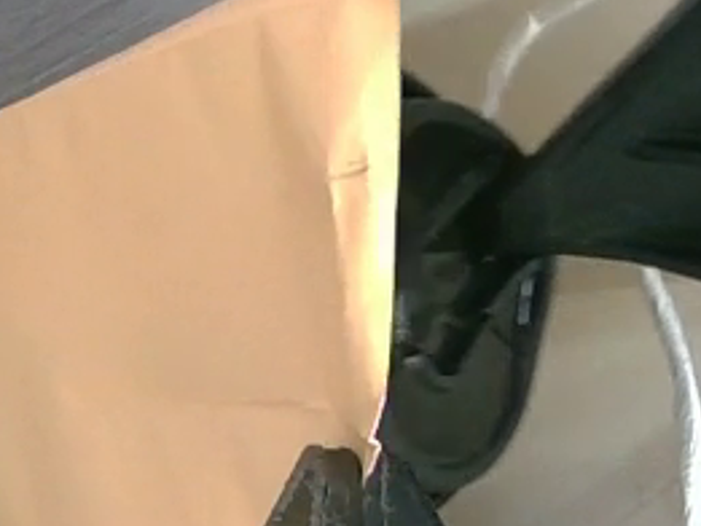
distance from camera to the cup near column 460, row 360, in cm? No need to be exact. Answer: About 21 centimetres.
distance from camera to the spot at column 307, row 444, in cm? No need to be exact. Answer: About 14 centimetres.
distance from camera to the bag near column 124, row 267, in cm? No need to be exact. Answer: About 17 centimetres.
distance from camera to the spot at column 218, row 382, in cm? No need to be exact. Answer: About 16 centimetres.
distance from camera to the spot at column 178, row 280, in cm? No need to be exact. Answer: About 16 centimetres.
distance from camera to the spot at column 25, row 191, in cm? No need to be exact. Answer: About 20 centimetres.
